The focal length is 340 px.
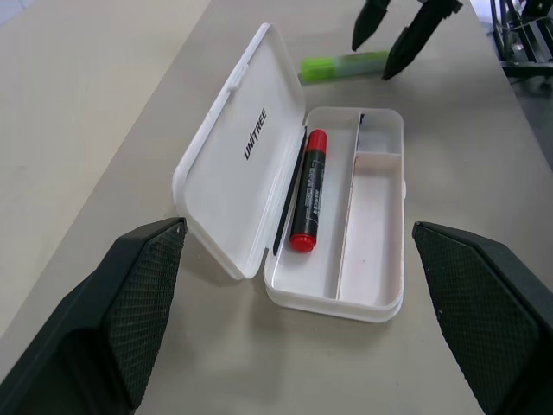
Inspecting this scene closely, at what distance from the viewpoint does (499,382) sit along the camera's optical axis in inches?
2.57

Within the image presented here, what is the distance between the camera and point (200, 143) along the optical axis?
0.172 metres

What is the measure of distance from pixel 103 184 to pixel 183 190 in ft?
0.634

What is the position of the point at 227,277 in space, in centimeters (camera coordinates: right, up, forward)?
(-3.4, -4.7, 23.5)

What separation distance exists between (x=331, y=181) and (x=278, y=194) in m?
0.047

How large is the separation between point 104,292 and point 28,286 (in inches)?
9.62

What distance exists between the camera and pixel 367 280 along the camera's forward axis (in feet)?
0.718

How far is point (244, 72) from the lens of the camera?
21.7cm

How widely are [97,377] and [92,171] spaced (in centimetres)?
30.9

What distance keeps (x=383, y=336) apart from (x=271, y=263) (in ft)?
0.273

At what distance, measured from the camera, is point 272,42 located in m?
0.264

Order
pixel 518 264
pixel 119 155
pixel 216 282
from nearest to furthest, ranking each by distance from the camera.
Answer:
pixel 518 264, pixel 216 282, pixel 119 155

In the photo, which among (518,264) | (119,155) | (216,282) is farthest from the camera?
(119,155)

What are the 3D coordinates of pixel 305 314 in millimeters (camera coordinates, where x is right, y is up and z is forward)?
(18, -66, 213)

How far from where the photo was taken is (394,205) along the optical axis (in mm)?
254

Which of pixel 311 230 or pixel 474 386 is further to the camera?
pixel 311 230

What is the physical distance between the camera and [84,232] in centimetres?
27.7

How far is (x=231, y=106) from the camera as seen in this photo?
0.206 m

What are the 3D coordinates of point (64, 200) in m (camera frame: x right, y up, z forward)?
(-0.191, 0.008, 0.304)

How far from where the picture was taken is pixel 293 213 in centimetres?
26.1

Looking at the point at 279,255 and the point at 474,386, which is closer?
the point at 474,386

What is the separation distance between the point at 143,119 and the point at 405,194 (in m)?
0.279

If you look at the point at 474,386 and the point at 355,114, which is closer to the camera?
the point at 474,386
